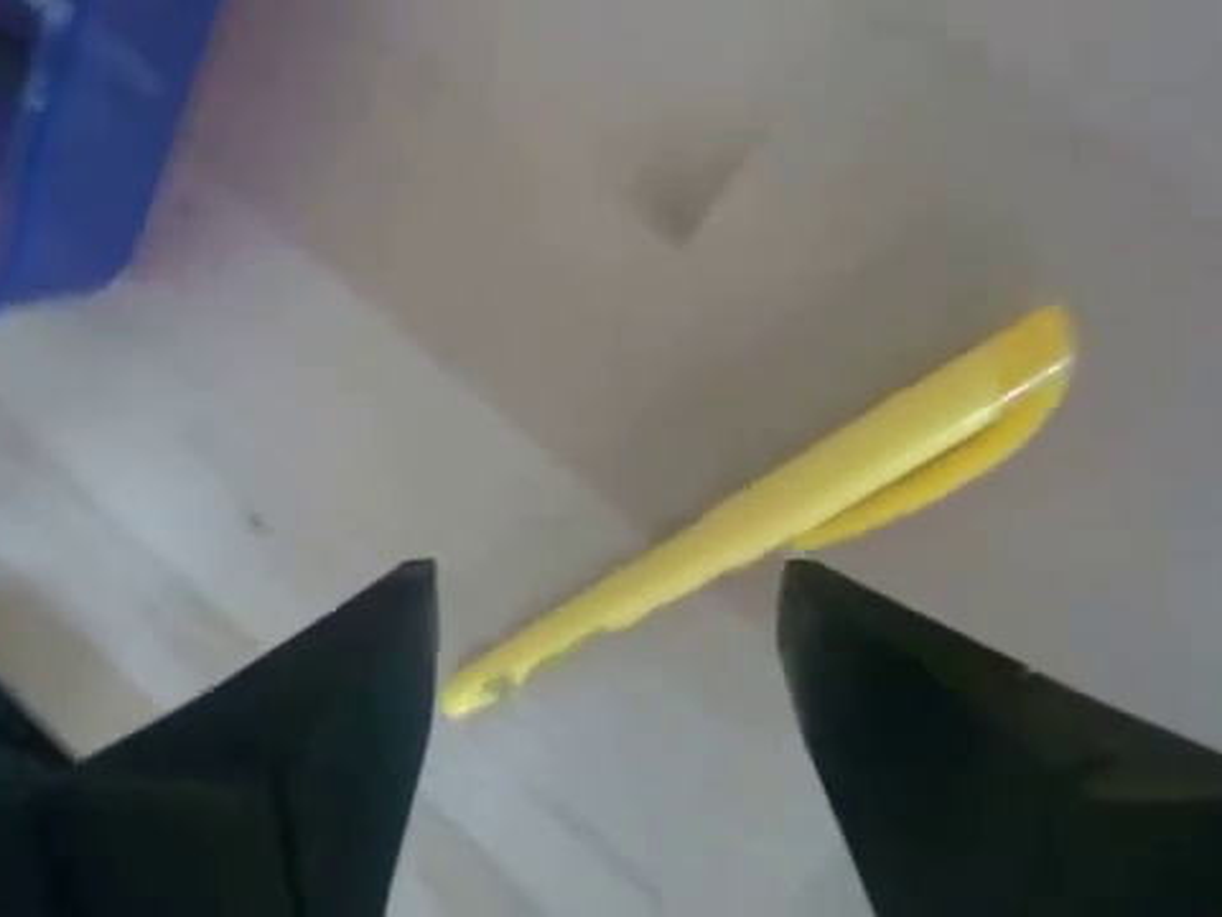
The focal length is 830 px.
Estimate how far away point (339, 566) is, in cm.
19.1
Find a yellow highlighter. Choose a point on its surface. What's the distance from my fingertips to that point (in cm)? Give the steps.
Where the fingertips would meet: pixel (620, 596), depth ≈ 10.9 cm
Yellow highlighter: pixel (966, 416), depth ≈ 12.1 cm
Forward = object depth − fingertip depth = 12.1 − 10.9 = 1.2 cm
Right of the fingertips ≈ 5.2 cm
Down from the fingertips ≈ -2.4 cm
Straight-line distance = √(forward² + right² + down²) = √(1.2² + 5.2² + (-2.4)²) = 5.9 cm
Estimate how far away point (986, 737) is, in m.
0.065
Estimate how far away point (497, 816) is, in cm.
19.2
